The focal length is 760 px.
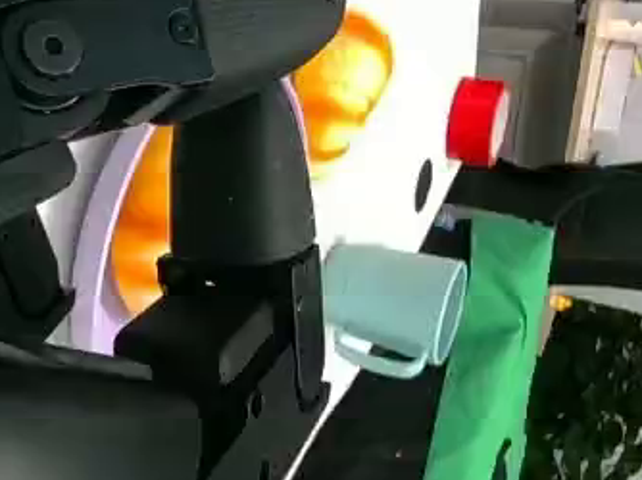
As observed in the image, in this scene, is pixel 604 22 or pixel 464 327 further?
pixel 604 22

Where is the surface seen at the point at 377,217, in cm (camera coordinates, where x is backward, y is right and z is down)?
(-67.2, 4.7, -1.9)

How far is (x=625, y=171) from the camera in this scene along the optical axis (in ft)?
4.92

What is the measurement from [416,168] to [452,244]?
0.50 metres

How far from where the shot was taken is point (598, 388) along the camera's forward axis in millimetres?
4161

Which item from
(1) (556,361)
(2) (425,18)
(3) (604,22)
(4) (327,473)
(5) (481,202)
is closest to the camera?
(2) (425,18)

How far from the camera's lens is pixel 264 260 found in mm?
115

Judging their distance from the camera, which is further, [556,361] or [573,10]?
[556,361]

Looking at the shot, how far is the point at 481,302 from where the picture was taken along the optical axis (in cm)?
114.8

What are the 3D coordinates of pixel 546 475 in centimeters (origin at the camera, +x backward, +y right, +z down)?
(-413.0, 116.5, 123.5)

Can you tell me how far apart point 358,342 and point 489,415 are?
1.756ft

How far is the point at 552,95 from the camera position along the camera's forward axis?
1.97m

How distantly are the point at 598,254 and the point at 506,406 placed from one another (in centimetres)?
46.2

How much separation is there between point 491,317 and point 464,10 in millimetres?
499

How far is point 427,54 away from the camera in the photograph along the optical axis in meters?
0.70

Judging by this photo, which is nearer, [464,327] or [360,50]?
[360,50]

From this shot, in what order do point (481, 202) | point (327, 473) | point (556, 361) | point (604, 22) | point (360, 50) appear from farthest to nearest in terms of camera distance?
point (556, 361), point (604, 22), point (481, 202), point (327, 473), point (360, 50)

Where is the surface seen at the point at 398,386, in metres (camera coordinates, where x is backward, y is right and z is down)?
(-1.064, 0.104, 0.203)

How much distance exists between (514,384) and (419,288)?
2.129 feet

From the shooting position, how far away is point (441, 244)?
4.054 feet

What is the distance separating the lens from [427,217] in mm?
848

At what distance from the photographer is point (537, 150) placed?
2.04 m

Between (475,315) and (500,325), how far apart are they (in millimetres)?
36
